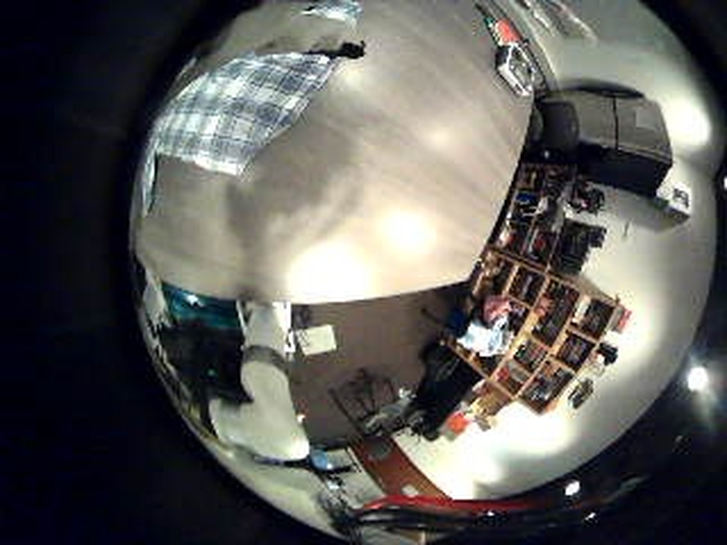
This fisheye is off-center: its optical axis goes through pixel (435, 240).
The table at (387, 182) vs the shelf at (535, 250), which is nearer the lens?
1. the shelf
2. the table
2
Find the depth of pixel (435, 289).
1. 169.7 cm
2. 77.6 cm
1
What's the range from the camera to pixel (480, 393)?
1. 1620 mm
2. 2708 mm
1
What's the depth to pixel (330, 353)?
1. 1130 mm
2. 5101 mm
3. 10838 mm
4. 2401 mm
1
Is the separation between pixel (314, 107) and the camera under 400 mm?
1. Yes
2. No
1
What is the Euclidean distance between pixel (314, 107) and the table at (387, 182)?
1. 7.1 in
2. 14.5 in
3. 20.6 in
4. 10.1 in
1
